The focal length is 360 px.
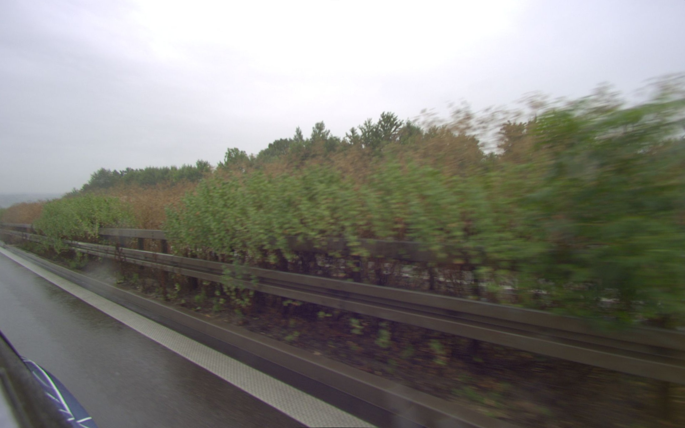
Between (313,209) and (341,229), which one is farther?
(313,209)

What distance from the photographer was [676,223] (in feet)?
6.84

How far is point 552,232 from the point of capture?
2.43 meters

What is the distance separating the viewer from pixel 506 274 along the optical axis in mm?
2535

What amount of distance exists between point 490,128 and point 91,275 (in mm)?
10656

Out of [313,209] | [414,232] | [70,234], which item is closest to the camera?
[414,232]

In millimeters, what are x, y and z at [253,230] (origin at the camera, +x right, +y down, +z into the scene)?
(-1054, 214, 4453)

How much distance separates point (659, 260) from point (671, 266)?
2.1 inches

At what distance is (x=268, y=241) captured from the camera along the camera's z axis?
4471mm

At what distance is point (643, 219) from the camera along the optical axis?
2175 millimetres

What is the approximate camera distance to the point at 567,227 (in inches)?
95.4

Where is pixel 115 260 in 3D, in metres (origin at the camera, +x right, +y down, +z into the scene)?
(-5.28, 1.10, 8.47)

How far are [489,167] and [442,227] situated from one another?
1.12m

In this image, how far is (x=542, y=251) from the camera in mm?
2466

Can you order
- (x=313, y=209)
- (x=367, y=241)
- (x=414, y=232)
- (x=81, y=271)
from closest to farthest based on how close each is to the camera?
(x=414, y=232) → (x=367, y=241) → (x=313, y=209) → (x=81, y=271)

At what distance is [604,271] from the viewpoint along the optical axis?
225 cm

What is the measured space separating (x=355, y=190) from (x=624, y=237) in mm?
2222

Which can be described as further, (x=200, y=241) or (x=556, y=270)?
(x=200, y=241)

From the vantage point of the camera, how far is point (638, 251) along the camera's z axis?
6.92ft

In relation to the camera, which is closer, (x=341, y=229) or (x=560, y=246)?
(x=560, y=246)

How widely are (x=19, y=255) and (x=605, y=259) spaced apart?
65.0 ft

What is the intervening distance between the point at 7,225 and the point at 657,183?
3400 centimetres

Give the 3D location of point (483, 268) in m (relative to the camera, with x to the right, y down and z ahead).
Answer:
(1.15, 0.43, 2.80)
